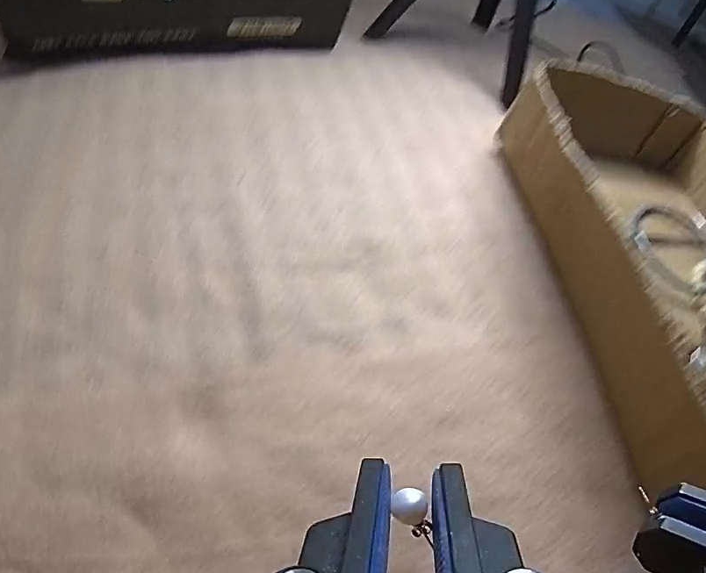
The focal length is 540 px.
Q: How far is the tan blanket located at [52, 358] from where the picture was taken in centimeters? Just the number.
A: 18.9
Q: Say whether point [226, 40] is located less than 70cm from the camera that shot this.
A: Yes
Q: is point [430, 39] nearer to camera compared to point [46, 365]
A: No
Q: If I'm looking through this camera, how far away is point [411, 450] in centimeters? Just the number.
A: 19.9
